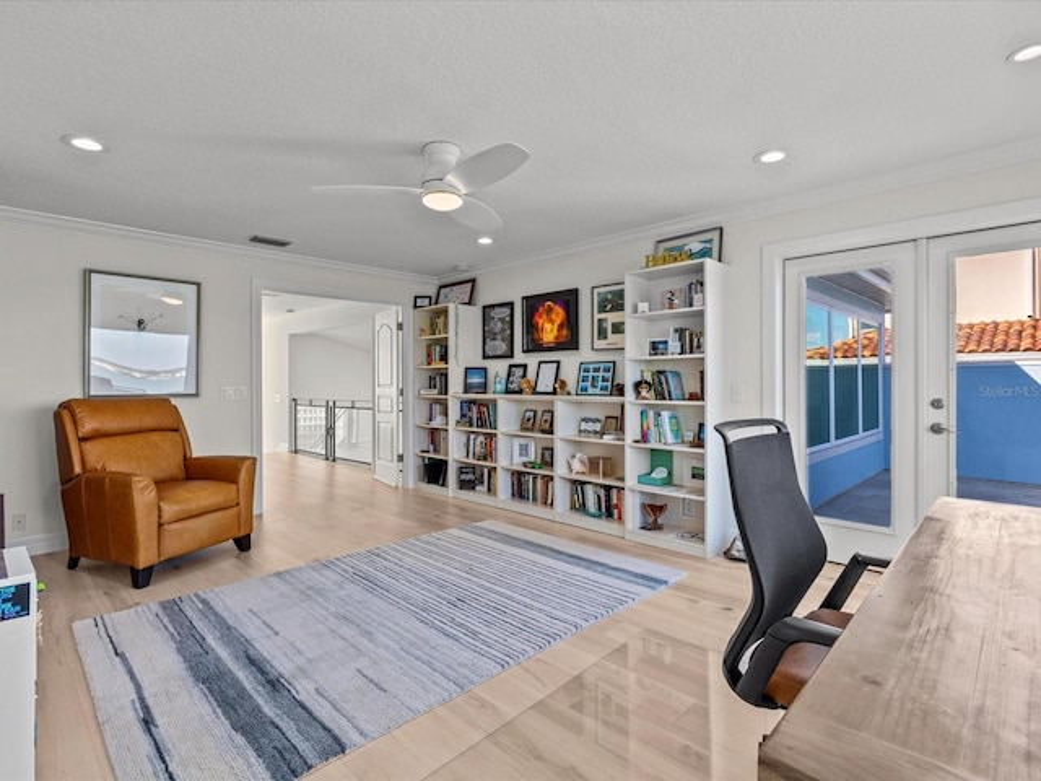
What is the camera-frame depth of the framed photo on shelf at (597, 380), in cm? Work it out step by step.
Opposite edges: (576, 378), (614, 378)
Physical size parallel to the image plane ~ 31.4 cm
Size in the image = 614 - 576 = 38 px
Focal length ~ 540 px
Depth = focal length * physical size / size in the image = 540 * 31.4 / 38 = 446.2 cm
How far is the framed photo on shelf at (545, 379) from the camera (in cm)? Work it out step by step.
Opposite edges: (549, 360), (544, 394)
Physical size parallel to the image plane ~ 31.4 cm
Size in the image = sqrt((549 - 544)**2 + (394 - 360)**2) = 34 px
Depth = focal length * physical size / size in the image = 540 * 31.4 / 34 = 498.7 cm
